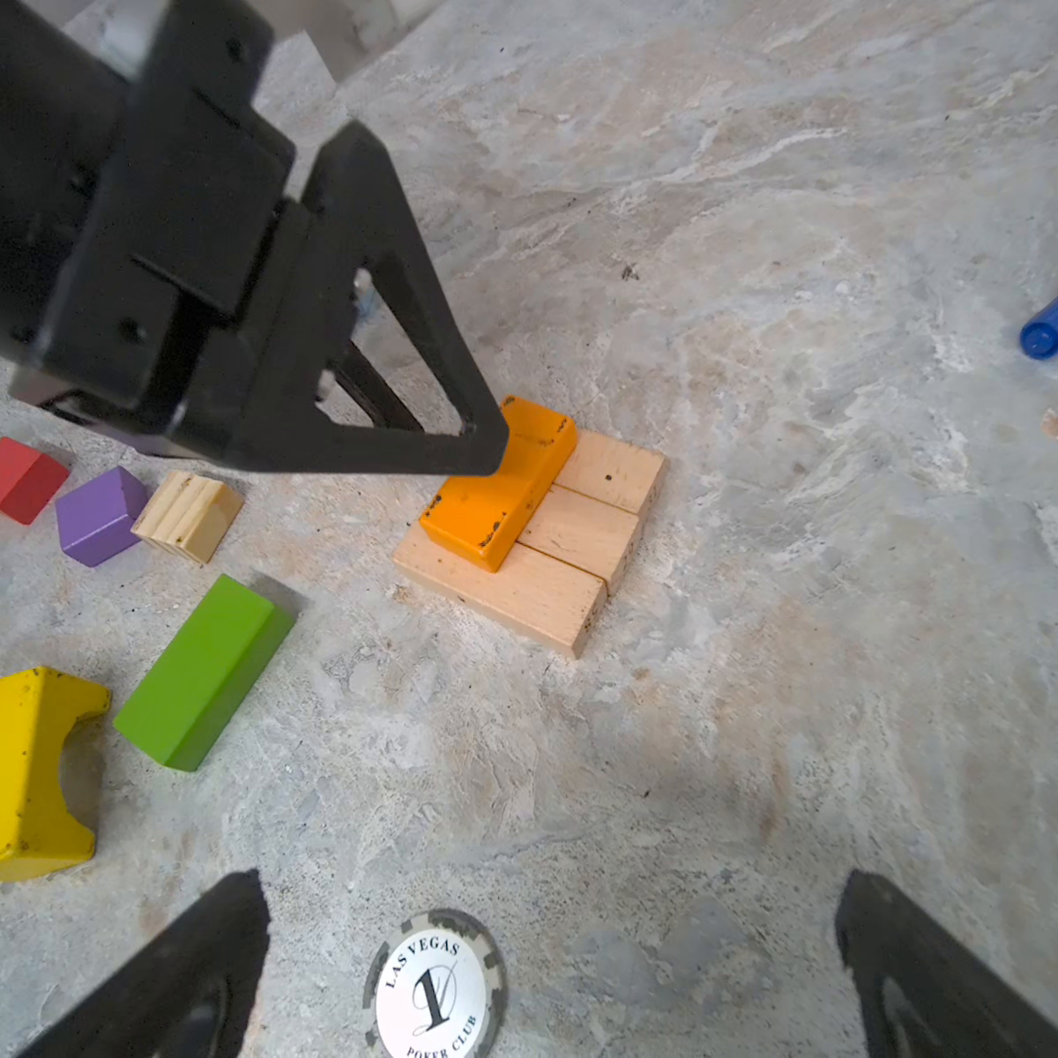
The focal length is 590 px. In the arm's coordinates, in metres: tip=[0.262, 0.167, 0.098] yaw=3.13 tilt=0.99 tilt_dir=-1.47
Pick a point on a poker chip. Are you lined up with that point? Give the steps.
Poker chip: pixel (435, 984)
Going straight down, the gripper lands at: (592, 918)
Gap right in the picture ≈ -0.045 m
Gap up in the picture ≈ -0.015 m
Picture right, in the arm's axes = (cos(yaw), sin(yaw)) = (cos(3.13), sin(3.13)) = (-1.000, 0.012)
Picture up, in the arm's axes = (-sin(yaw), cos(yaw)) = (-0.012, -1.000)
Move = gap right × picture right + gap up × picture up = -0.045 × (-1.000, 0.012) + (-0.015) × (-0.012, -1.000) = (0.045, 0.014) m
Goal = tip + move = (0.262, 0.167) + (0.045, 0.014) = (0.307, 0.181) m
Distance to move = √(0.045² + 0.014²) = 0.047 m
Lined up (within 0.02 m)? 0.047 ≥ 0.02, so no
